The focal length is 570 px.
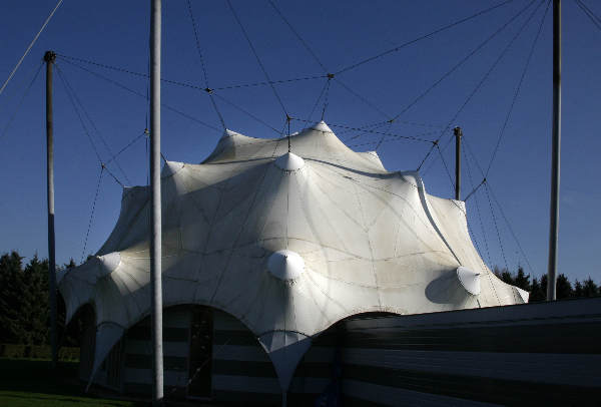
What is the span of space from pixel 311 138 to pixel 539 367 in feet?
50.5

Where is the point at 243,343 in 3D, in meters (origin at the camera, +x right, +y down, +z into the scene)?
(-1.54, 3.79, 15.60)

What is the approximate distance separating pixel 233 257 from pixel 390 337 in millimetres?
5494

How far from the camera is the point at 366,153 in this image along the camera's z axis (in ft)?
83.5

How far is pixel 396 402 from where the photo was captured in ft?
39.5

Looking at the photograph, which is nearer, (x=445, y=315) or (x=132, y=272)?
(x=445, y=315)

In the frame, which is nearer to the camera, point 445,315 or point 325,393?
point 445,315

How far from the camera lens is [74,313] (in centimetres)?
1888

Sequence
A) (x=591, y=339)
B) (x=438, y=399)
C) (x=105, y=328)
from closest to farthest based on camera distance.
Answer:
(x=591, y=339) < (x=438, y=399) < (x=105, y=328)

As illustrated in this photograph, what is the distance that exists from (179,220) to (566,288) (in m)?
33.4

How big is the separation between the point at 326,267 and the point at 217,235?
3.56 meters

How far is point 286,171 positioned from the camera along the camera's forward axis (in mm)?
17641

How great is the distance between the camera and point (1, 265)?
1745 inches

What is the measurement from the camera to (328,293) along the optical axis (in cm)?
1498

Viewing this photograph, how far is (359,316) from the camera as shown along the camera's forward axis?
16.3m

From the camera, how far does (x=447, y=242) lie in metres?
18.9

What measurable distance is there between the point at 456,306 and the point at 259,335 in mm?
5747

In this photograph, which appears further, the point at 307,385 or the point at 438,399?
the point at 307,385

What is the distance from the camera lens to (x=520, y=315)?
342 inches

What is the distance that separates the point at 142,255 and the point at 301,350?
6.23m

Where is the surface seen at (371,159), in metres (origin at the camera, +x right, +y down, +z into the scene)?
(3.05, -1.88, 24.84)

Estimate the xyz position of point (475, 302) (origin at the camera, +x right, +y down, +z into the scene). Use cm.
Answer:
(505, 285, 1661)

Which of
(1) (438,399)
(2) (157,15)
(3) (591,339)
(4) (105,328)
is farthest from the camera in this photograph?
(4) (105,328)
